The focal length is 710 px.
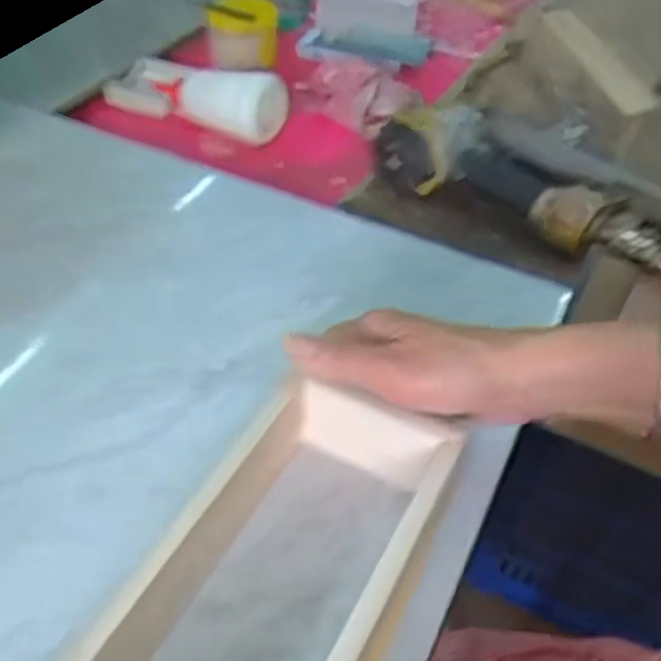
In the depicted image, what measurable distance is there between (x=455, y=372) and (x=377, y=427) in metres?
0.06

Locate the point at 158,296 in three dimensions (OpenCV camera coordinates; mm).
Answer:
(-122, -24, 500)

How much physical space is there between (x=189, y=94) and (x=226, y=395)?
0.35 meters

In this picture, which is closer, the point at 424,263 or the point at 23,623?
the point at 23,623

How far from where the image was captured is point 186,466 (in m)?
0.41

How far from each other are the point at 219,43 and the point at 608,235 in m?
0.50

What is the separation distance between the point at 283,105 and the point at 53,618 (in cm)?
49.5

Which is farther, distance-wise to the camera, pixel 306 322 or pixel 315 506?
pixel 306 322

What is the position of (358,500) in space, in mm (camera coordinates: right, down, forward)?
(16, 96, 400)

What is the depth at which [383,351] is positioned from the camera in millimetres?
362

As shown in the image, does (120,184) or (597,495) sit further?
(597,495)

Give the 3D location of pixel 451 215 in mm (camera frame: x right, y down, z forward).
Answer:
(105, -101, 617)

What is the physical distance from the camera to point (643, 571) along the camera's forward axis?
2.843 feet

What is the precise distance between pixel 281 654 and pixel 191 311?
24.2 centimetres

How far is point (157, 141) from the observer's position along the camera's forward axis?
0.72 m

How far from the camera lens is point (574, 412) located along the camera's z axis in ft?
1.15

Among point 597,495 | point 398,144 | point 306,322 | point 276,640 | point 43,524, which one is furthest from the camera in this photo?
point 597,495

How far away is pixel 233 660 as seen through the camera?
13.03 inches

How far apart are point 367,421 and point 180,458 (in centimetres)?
11.6

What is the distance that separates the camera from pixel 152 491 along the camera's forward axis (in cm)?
39.6

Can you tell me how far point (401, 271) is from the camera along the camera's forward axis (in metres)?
0.54

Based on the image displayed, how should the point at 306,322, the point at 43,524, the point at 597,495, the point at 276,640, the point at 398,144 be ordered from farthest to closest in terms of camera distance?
the point at 597,495, the point at 398,144, the point at 306,322, the point at 43,524, the point at 276,640

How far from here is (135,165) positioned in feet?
2.06
